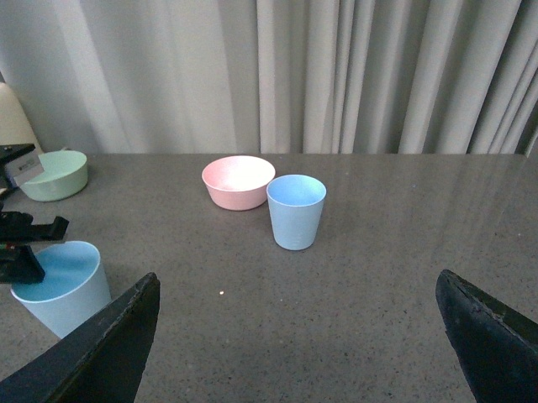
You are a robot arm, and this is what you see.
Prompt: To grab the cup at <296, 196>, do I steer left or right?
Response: right

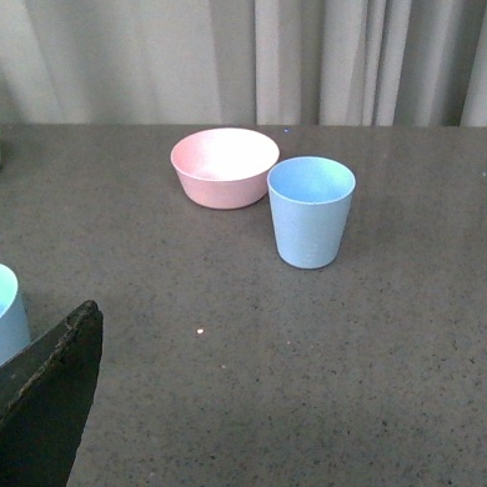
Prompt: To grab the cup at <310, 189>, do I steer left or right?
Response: right

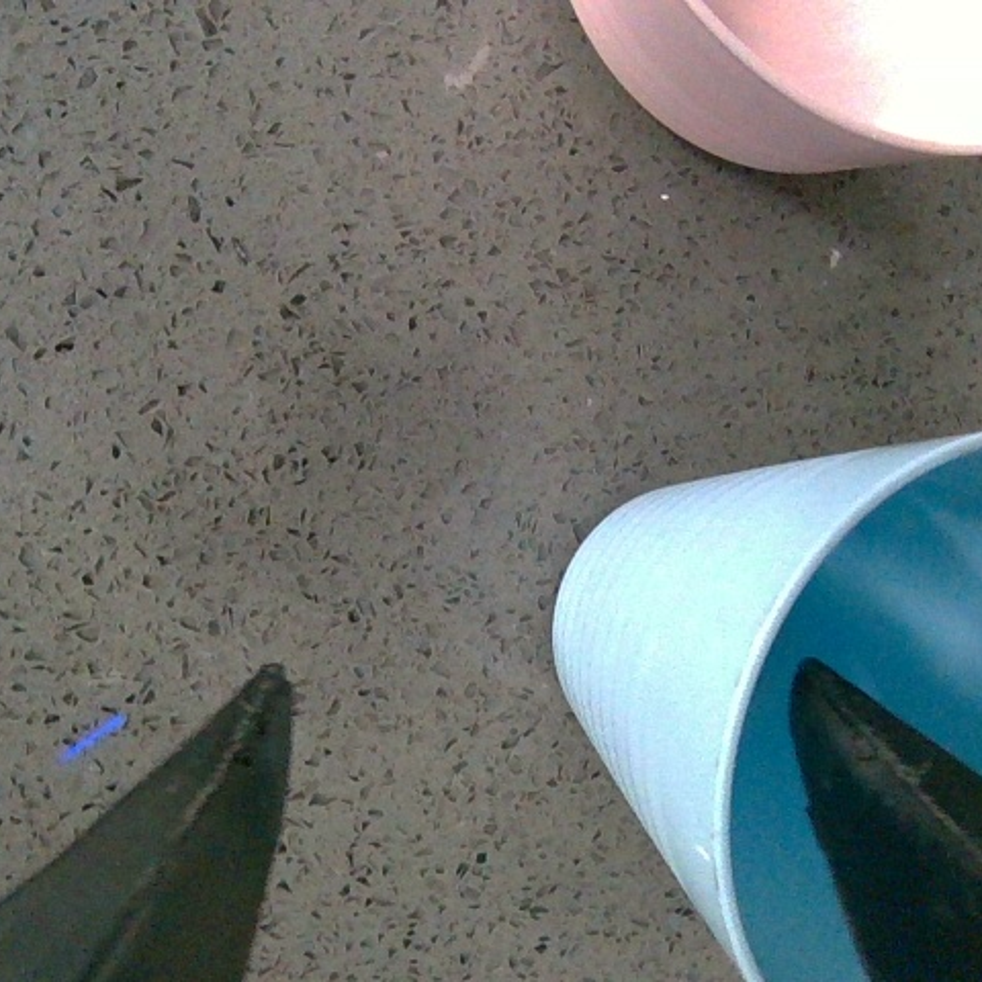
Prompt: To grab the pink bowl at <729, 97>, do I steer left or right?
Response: right

